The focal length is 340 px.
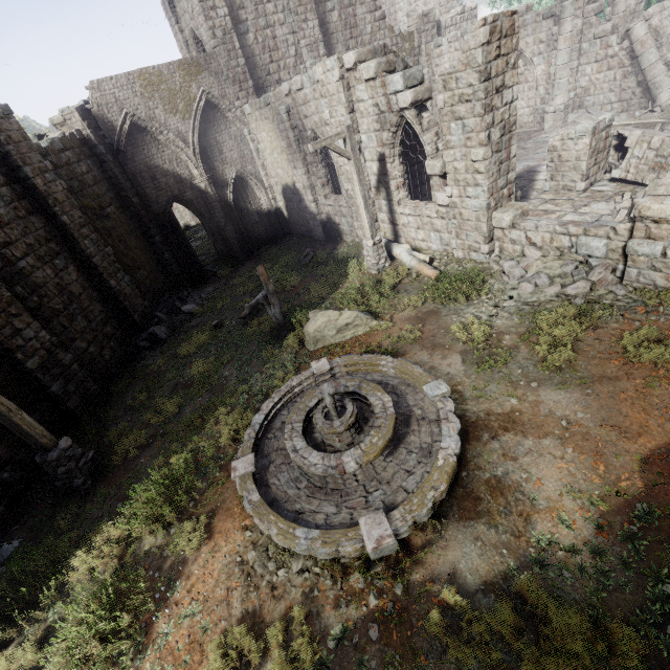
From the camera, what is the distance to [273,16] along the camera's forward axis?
18031mm

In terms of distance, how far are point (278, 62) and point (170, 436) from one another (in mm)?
20840

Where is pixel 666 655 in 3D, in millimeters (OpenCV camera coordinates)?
(3267, 3163, 3303)

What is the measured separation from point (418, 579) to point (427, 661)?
786mm

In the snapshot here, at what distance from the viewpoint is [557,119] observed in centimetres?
1862

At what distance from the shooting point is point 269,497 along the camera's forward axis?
567 cm

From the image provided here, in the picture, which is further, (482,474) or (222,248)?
(222,248)

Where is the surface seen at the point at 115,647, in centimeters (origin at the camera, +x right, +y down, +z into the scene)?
(-315, 449, 481)

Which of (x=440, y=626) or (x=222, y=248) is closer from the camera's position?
(x=440, y=626)

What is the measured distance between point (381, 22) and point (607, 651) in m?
29.1

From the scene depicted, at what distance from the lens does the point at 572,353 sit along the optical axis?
6.48 meters

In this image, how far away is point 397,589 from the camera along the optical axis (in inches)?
172

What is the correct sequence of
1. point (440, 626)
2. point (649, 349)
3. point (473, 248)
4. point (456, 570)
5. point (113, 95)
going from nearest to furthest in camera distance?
point (440, 626) < point (456, 570) < point (649, 349) < point (473, 248) < point (113, 95)

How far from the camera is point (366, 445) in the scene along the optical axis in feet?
18.0

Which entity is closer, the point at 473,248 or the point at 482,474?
the point at 482,474

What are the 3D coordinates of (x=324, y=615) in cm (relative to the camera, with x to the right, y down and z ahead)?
(-15, 371, 443)

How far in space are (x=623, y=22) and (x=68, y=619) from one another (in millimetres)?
32500

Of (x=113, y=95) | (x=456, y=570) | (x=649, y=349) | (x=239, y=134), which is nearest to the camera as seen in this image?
(x=456, y=570)

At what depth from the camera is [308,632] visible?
13.9 ft

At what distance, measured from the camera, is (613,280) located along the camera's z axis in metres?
7.47

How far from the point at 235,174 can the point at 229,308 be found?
381 inches

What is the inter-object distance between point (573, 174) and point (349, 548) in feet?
44.8

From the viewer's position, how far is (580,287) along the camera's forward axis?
7.56 metres
